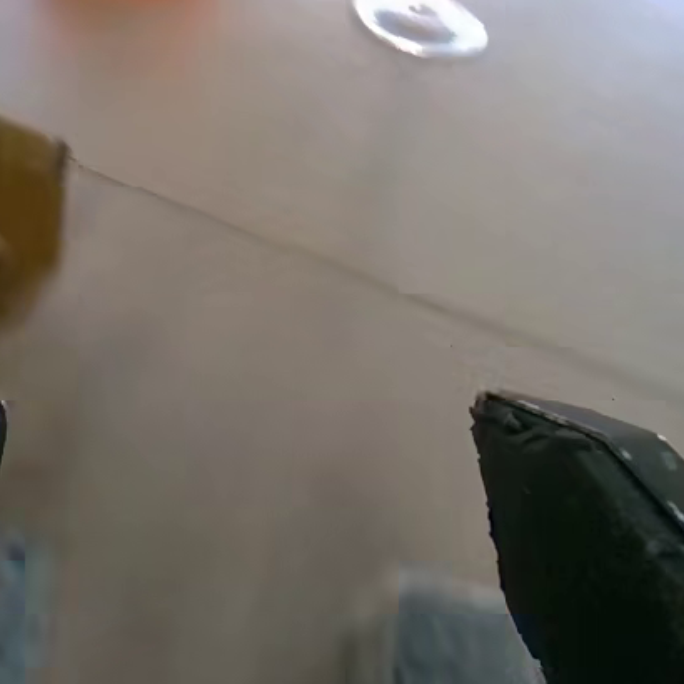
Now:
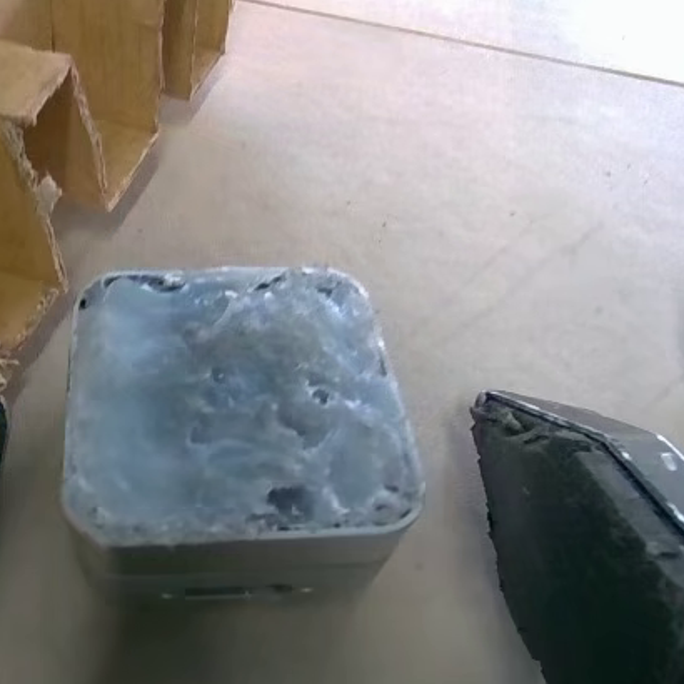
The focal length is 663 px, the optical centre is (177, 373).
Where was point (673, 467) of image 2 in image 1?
on the gripper
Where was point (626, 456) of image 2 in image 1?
on the gripper
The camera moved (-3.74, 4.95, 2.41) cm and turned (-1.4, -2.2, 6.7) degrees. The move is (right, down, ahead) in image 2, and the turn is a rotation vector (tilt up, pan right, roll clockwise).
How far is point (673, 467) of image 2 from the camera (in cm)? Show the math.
Same point in image 1: it moves with the camera, so can't triangulate
Estimated depth ≈ 6.9 cm
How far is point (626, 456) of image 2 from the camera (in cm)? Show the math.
Same point in image 1: it moves with the camera, so can't triangulate
Estimated depth ≈ 7.0 cm
